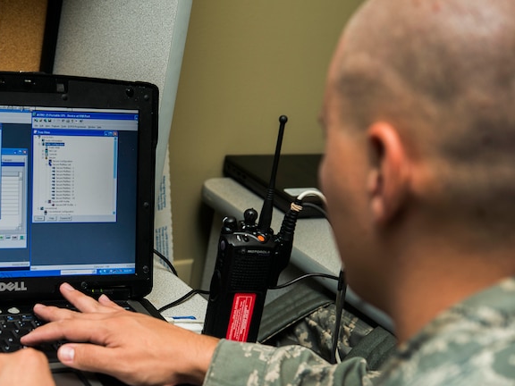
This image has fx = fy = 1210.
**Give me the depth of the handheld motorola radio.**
1.39 m.

